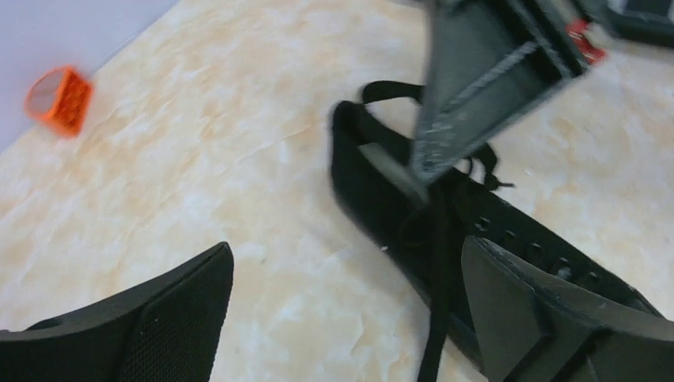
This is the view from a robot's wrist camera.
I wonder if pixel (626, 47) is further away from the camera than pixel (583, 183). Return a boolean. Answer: True
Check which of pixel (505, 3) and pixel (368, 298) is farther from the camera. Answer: Pixel (368, 298).
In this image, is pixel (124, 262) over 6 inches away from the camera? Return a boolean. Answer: True
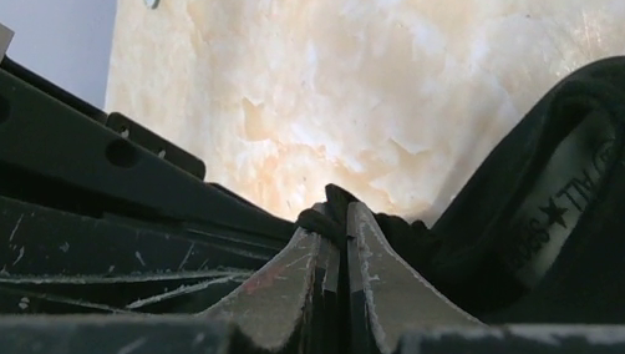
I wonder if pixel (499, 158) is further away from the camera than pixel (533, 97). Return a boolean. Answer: False
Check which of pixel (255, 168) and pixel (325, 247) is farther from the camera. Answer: Pixel (255, 168).
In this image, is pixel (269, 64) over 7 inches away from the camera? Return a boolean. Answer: True
